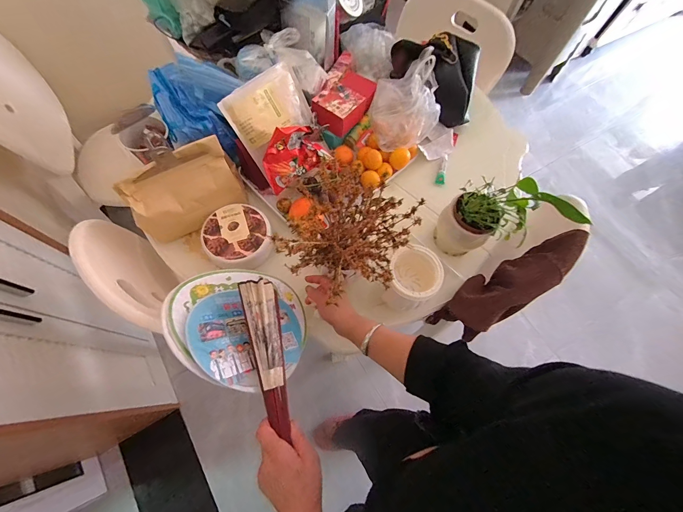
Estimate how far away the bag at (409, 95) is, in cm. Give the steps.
Endpoints: (430, 47), (383, 150)
Actual size ≈ 27.8 cm
Size in pixels = sqrt((430 - 383)^2 + (150 - 47)^2) = 113 px
Focal length ≈ 300 px
Distance from the camera = focal length * actual size / size in pixels = 300 * 27.8 / 113 = 73.8 cm
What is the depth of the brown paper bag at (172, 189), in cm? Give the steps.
Endpoints: (135, 222), (234, 164)
Actual size ≈ 23.4 cm
Size in pixels = sqrt((234 - 135)^2 + (222 - 164)^2) = 115 px
Distance from the camera = focal length * actual size / size in pixels = 300 * 23.4 / 115 = 61.0 cm
